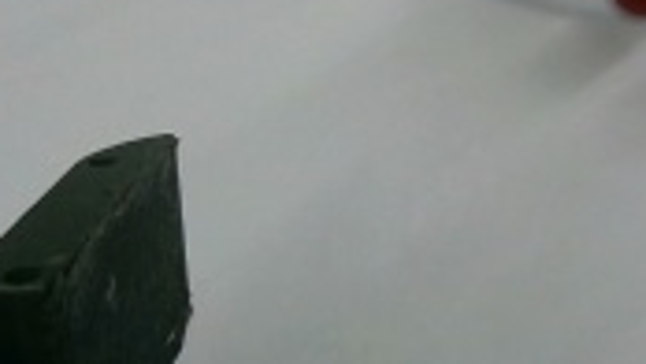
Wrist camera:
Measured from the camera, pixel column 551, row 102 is 20.2 centimeters away.
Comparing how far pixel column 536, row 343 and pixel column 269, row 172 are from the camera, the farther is pixel column 269, row 172.
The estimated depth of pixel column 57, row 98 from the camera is 21.4 centimeters.
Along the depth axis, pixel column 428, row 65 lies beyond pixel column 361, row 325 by 3.7 centimeters.
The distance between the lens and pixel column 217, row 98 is 21.0 centimeters.
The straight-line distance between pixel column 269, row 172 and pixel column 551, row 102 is 7.3 centimeters.
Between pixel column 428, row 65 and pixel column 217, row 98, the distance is 5.5 centimeters.
